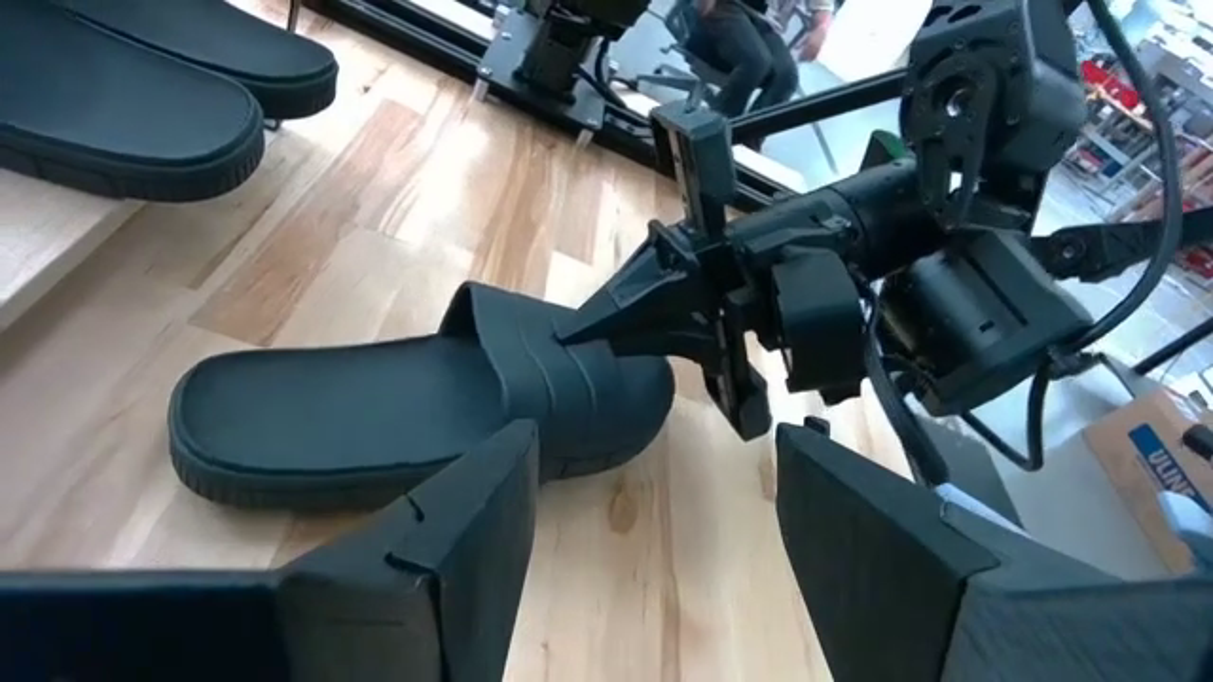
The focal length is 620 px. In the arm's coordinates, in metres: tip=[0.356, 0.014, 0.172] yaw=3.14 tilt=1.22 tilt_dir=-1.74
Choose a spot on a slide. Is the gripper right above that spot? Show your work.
Slide: at (309, 427)
Spot straight below the gripper: below the image
Gap right in the image ≈ -0.079 m
Gap up in the image ≈ 0.103 m
Image right, in the arm's axes = (cos(yaw), sin(yaw)) = (cos(3.14), sin(3.14)) = (-1.000, 0.002)
Image up, in the arm's axes = (-sin(yaw), cos(yaw)) = (-0.002, -1.000)
Move = gap right × image right + gap up × image up = -0.079 × (-1.000, 0.002) + 0.103 × (-0.002, -1.000) = (0.079, -0.103) m
Goal = tip + move = (0.356, 0.014) + (0.079, -0.103) = (0.435, -0.089) m
Distance to move = √(0.079² + (-0.103)²) = 0.130 m
Lined up (within 0.02 m)? 0.130 ≥ 0.02, so no
